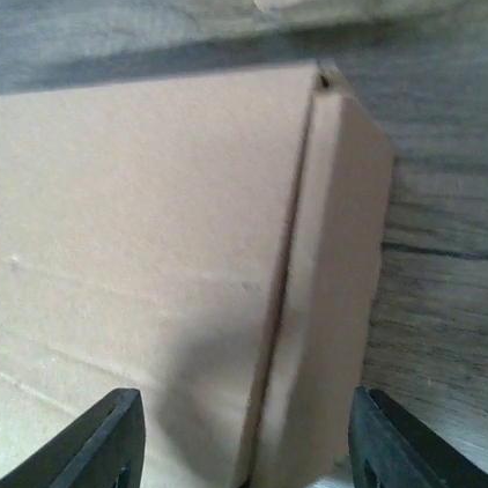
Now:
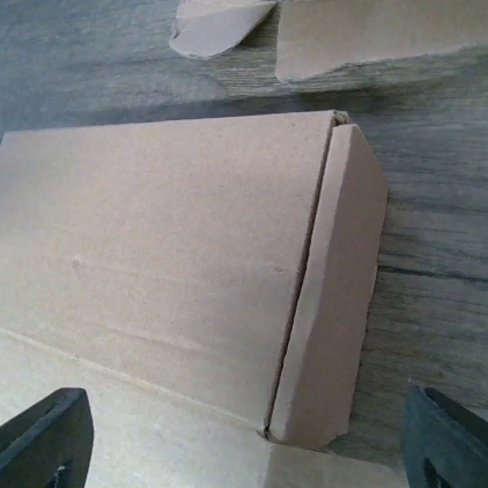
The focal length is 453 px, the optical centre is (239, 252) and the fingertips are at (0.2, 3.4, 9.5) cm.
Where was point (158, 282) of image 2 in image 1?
[104, 294]
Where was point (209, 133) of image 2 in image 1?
[160, 99]
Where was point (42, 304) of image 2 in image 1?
out of view
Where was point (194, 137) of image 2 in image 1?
[142, 104]
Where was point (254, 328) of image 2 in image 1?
[219, 362]
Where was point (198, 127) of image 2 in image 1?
[146, 91]
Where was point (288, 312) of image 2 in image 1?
[262, 345]
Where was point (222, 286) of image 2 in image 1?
[178, 303]
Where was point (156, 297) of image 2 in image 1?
[102, 314]
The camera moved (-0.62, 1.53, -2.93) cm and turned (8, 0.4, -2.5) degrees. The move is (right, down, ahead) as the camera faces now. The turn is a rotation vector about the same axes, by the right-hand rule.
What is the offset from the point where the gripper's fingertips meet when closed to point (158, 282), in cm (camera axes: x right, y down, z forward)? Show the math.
Match in image 1: (104, 294)
Lens distortion: small
Without the rotation = (104, 294) rotated by (-8, -0.4, 2.5) degrees = (94, 353)
Parallax in y = 353 - 282 = 71 px
Pixels from centre = 353 - 252 = 101 px
Depth = (focal length * move down - pixels from centre * move ahead) / parallax = (453 * 1.53 - 101 * (-2.93)) / 71 = (693.09 - (-295.93)) / 71 = 989.02 / 71 = 13.9 cm
Right of the camera = (x - centre x) * depth / focal length = (158 - 239) * 13.9 / 453 = -2.5 cm
Down from the camera = (y - centre y) * depth / focal length = (282 - 252) * 13.9 / 453 = 0.9 cm
Offset = (right, down, depth) - fingertips = (-2.5, 0.9, 13.9) - (0.2, 3.4, 9.5) = (-2.7, -2.5, 4.4) cm
Between the fingers? no
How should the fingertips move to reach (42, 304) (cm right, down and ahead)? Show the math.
Match in image 1: out of view, so can't triangulate
Depth by eye ~ 17.2 cm
Right of the camera = (x - centre x) * depth / focal length = (42 - 239) * 17.2 / 453 = -7.5 cm
Down from the camera = (y - centre y) * depth / focal length = (304 - 252) * 17.2 / 453 = 2.0 cm
Offset = (right, down, depth) - fingertips = (-7.5, 2.0, 17.2) - (0.2, 3.4, 9.5) = (-7.7, -1.4, 7.7) cm
Between the fingers? no
